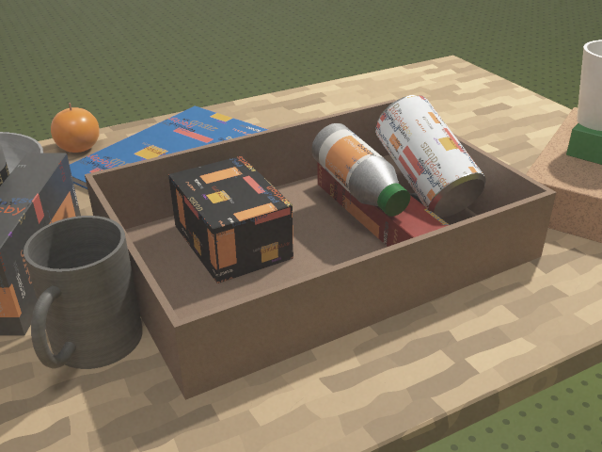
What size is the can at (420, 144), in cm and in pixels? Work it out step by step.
Actual span ~ 13.2 cm
Opposite edges: (390, 104), (466, 206)
Apparent span = sqrt((466 - 390)**2 + (206 - 104)**2) = 127 px
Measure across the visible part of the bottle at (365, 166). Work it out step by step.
Actual span ~ 4.8 cm
Opposite edges: (345, 188), (378, 153)
Apparent span = sqrt((378 - 345)**2 + (188 - 153)**2) = 48 px
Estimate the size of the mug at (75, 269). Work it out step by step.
Actual span ~ 12.5 cm
Opposite edges: (67, 217), (92, 368)
Apparent span = sqrt((92 - 67)**2 + (368 - 217)**2) = 153 px
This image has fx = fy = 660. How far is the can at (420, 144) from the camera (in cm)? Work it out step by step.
Distance from the camera = focal length * actual span / apparent span = 660 * 13.2 / 127 = 68.6 cm
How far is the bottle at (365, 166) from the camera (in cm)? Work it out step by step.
Distance from the camera = focal length * actual span / apparent span = 660 * 4.8 / 48 = 66.0 cm
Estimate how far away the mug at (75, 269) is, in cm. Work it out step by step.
Distance from the camera = focal length * actual span / apparent span = 660 * 12.5 / 153 = 53.9 cm
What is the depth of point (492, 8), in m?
4.206
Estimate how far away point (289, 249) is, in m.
0.654
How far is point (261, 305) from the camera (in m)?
0.507
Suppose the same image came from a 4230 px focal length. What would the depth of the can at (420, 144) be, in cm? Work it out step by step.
Distance from the camera = focal length * actual span / apparent span = 4230 * 13.2 / 127 = 439.7 cm
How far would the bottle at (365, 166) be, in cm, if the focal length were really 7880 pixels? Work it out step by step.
Distance from the camera = focal length * actual span / apparent span = 7880 * 4.8 / 48 = 788.0 cm
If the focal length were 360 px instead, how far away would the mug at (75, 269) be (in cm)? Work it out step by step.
Distance from the camera = focal length * actual span / apparent span = 360 * 12.5 / 153 = 29.4 cm
